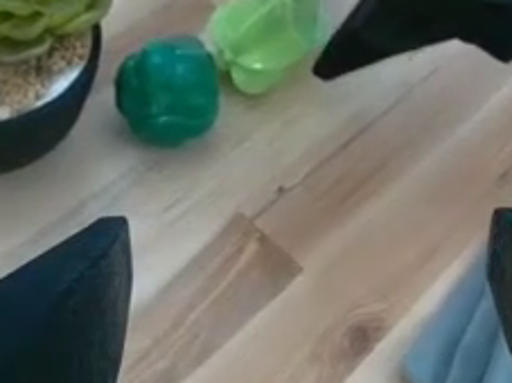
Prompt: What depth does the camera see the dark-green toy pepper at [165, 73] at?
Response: The dark-green toy pepper at [165, 73] sits about 32.2 centimetres away.

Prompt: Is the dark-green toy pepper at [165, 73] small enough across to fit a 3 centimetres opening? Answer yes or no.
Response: No

